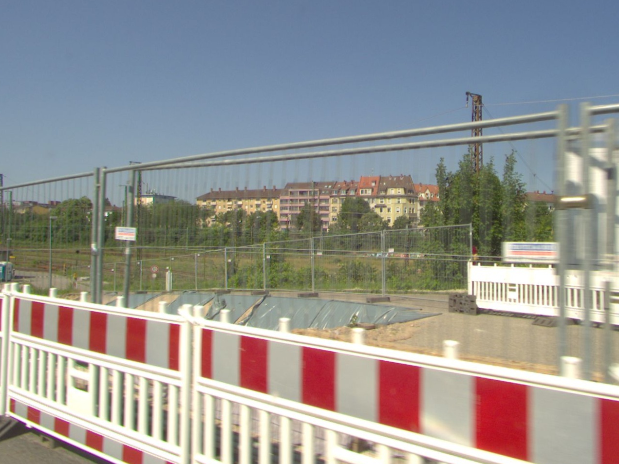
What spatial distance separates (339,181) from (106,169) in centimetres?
214

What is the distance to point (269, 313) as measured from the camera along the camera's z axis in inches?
614

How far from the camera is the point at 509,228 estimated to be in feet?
56.7

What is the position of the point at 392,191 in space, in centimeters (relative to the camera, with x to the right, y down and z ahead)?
(42, -20, 240)

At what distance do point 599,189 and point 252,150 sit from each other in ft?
6.31

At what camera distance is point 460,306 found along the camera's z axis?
34.9 feet

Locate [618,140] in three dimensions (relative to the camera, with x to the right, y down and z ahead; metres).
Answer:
(1.34, -0.38, 1.98)

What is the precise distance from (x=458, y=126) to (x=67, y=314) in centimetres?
2976

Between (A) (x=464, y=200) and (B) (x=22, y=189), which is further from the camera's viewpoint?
(A) (x=464, y=200)

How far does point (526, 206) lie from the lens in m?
17.8

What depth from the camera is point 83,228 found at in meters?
4.22

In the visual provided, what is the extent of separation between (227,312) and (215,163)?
14.9 metres

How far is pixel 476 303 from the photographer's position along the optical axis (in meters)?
10.3

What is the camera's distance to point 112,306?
26701 mm

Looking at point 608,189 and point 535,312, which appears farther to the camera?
point 535,312

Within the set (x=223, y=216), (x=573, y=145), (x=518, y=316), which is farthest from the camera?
(x=518, y=316)

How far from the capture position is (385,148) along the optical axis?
8.54 feet

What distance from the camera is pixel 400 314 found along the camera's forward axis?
34.9 ft

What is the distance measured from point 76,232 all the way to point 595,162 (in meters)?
3.95

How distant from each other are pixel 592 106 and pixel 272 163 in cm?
173

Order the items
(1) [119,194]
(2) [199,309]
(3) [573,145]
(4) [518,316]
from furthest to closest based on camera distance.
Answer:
(2) [199,309]
(4) [518,316]
(1) [119,194]
(3) [573,145]

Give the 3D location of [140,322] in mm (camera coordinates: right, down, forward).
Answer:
(-7833, 4039, 22966)

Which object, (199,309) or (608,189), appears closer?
(608,189)
